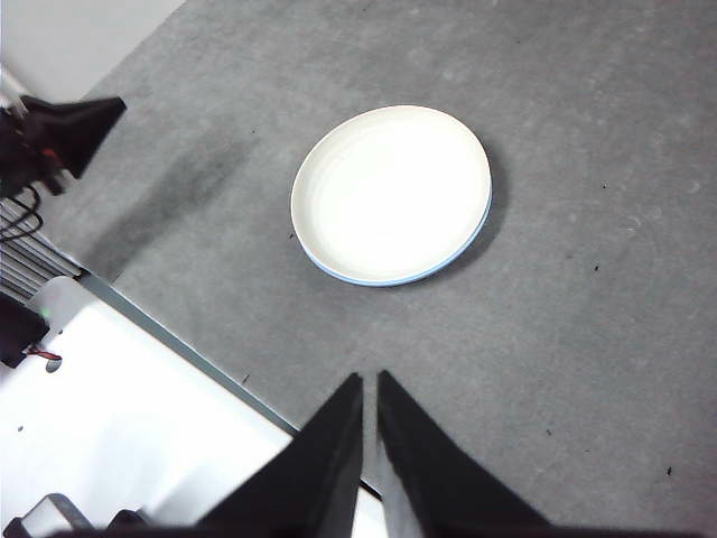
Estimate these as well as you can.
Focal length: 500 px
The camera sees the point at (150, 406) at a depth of 48.0 centimeters.
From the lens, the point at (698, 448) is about 35.5 centimeters away.
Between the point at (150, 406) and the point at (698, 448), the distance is 45.5 centimeters.
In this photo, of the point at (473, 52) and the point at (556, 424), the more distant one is the point at (473, 52).
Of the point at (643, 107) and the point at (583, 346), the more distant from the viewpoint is the point at (643, 107).
